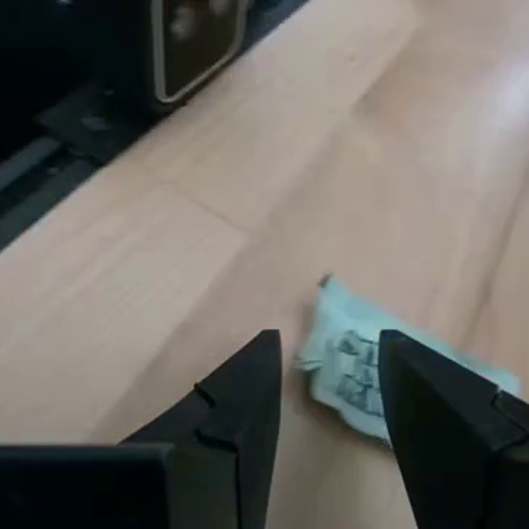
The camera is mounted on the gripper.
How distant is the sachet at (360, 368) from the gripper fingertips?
0.011 m.

